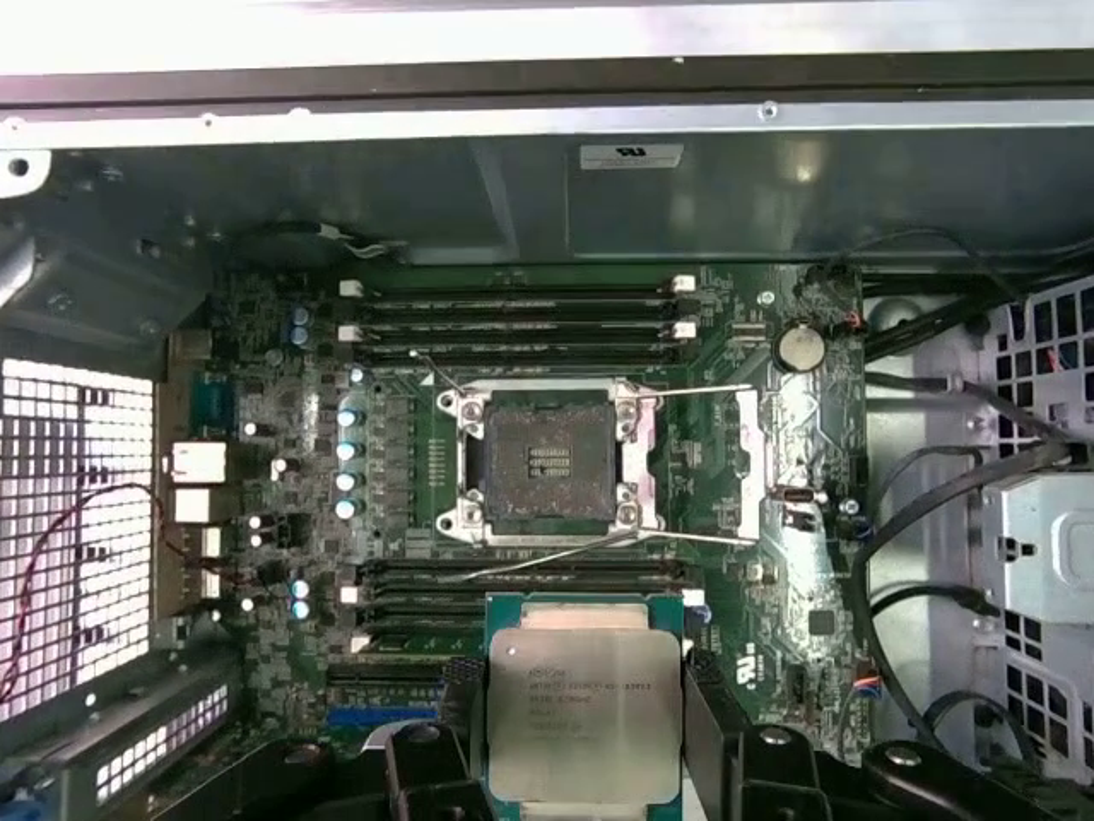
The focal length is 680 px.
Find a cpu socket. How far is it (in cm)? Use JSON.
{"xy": [552, 452], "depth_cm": 30.8}
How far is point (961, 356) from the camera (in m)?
0.322
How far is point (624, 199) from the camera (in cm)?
24.0
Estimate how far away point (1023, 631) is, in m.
0.293
